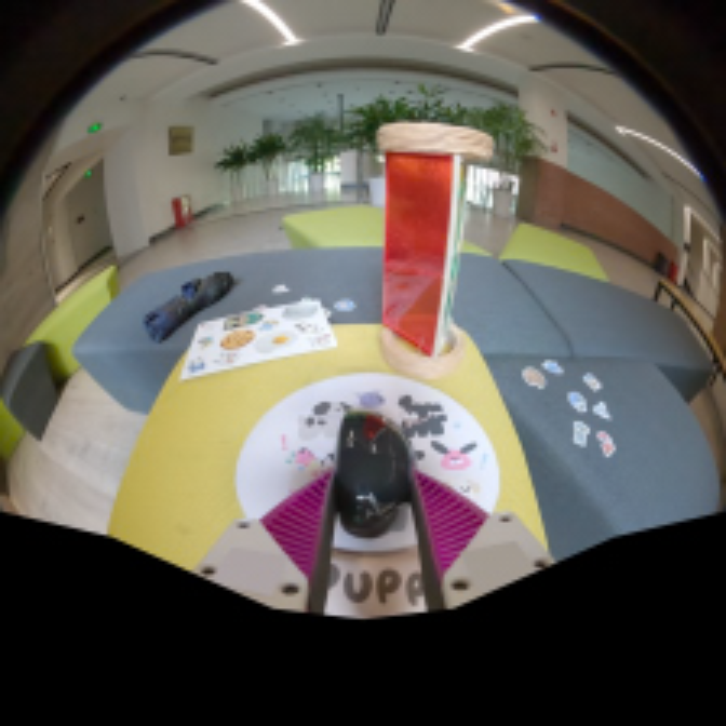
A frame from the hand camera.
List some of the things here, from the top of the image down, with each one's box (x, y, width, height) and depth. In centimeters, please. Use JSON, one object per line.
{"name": "green potted plant", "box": [288, 113, 52, 81], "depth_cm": 413.1}
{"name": "green potted plant", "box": [250, 133, 38, 61], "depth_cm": 419.5}
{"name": "green potted plant", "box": [214, 143, 36, 58], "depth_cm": 422.1}
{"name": "red fire extinguisher box", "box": [172, 194, 19, 33], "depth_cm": 348.5}
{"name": "white sticker sheet", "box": [182, 298, 155, 81], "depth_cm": 37.3}
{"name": "small sticker", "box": [522, 366, 26, 23], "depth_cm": 36.7}
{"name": "small sticker", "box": [567, 392, 20, 20], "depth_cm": 32.1}
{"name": "small sticker", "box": [574, 421, 16, 26], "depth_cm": 28.1}

